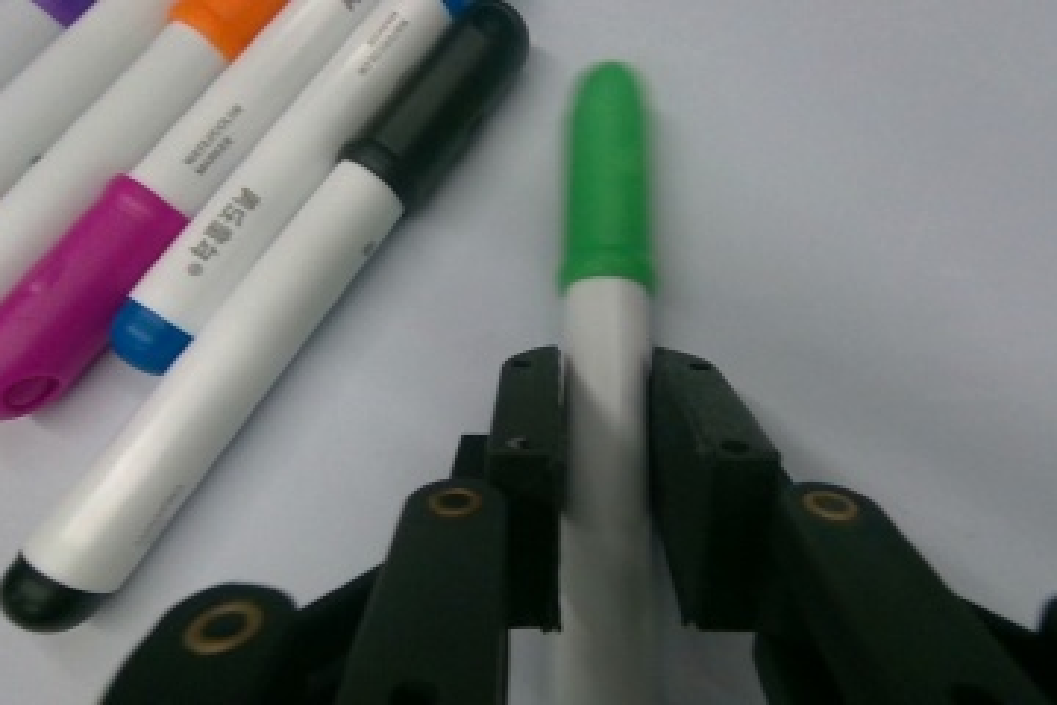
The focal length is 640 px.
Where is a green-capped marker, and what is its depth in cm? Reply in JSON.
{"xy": [609, 189], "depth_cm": 9.8}
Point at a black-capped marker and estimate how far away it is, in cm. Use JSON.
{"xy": [286, 277], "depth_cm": 11.0}
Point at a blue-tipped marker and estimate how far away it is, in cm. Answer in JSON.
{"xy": [271, 177], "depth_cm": 11.6}
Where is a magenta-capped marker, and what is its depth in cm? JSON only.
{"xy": [77, 295], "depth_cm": 11.0}
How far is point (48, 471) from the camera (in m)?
0.11
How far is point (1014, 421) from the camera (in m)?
0.11
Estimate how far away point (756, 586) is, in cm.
7.3
